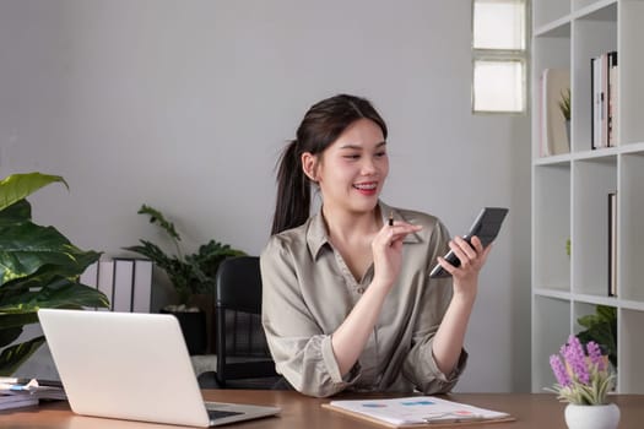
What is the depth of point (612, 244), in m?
3.326
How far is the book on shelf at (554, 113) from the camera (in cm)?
362.9
